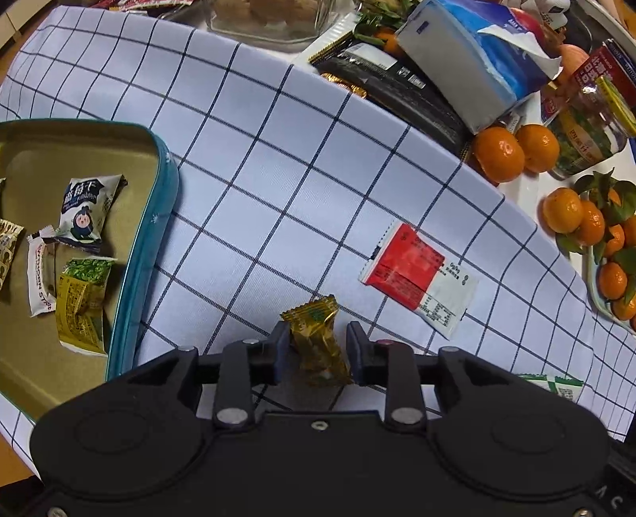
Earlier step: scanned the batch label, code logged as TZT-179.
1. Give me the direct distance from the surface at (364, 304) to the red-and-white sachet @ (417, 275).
About 0.038 meters
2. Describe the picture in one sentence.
A black two-fingered gripper is over a white cloth with dark grid lines, with small wrapped packets, a teal-edged tray on the left, and oranges and groceries at the upper right.
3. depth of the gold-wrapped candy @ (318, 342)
About 0.146 meters
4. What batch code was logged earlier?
TZT-179
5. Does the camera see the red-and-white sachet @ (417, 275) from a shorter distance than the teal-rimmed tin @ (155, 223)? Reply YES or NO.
NO
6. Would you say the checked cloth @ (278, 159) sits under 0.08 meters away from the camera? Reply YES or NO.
NO
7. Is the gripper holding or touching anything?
A shiny gold-wrapped packet is between its fingers, but it's not clear if it's gripped yet.
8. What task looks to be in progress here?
Likely sorting small packets into a tray
